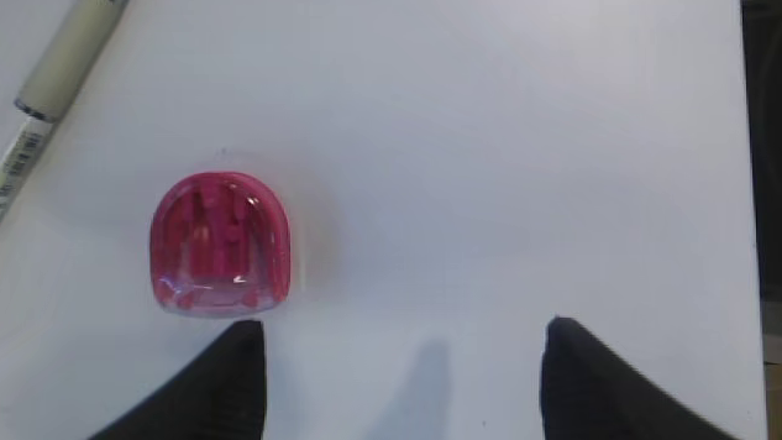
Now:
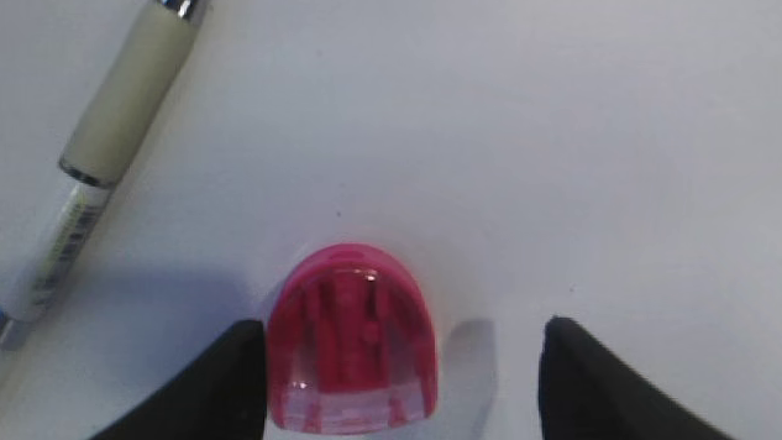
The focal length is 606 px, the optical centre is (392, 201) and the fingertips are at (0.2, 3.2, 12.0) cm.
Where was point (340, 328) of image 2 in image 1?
[209, 228]
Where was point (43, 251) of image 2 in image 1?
out of view
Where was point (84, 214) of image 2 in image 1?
[31, 140]
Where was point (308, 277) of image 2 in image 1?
[185, 185]
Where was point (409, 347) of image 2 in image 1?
[266, 249]
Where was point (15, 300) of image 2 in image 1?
out of view
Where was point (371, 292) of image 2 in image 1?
[232, 200]
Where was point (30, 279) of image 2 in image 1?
out of view
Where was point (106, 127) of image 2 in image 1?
[51, 79]
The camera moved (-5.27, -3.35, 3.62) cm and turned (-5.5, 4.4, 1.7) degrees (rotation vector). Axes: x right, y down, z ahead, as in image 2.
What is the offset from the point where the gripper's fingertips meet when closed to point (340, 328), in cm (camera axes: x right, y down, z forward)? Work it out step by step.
In image 1: (209, 228)
Lens distortion: small
Corrected for the turn = (209, 228) rotated by (5.5, -4.4, -1.7) degrees = (157, 176)
Disparity in x = 157 - 340 = -183 px
Pixels from centre = 157 - 392 = -235 px
Depth = (focal length * move right - pixels from centre * move ahead) / disparity = (606 * (-5.27) - (-235) * 3.62) / (-183) = (-3193.62 - (-850.7)) / (-183) = -2342.92 / (-183) = 12.8 cm
Right of the camera = (x - centre x) * depth / focal length = (340 - 392) * 12.8 / 606 = -1.1 cm
Down from the camera = (y - centre y) * depth / focal length = (328 - 201) * 12.8 / 606 = 2.7 cm
From the fingertips = (right, down, depth) - fingertips = (-1.1, 2.7, 12.8) - (0.2, 3.2, 12.0) = (-1.3, -0.5, 0.8) cm
If I closed now, would that point be between the fingertips? maybe
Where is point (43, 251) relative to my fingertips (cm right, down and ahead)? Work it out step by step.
In image 1: out of view, so can't triangulate
Depth by eye ~ 12.8 cm
Right of the camera = (x - centre x) * depth / focal length = (43 - 392) * 12.8 / 606 = -7.4 cm
Down from the camera = (y - centre y) * depth / focal length = (251 - 201) * 12.8 / 606 = 1.1 cm
From the fingertips = (right, down, depth) - fingertips = (-7.4, 1.1, 12.8) - (0.2, 3.2, 12.0) = (-7.6, -2.1, 0.8) cm
If I closed now, would that point be between the fingertips? no
